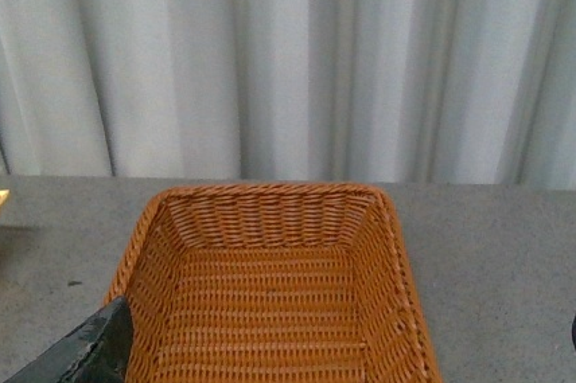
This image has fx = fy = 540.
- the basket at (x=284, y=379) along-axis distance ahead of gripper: 8.2 inches
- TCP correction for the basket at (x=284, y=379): Left 0.8 inches, down 10.3 inches
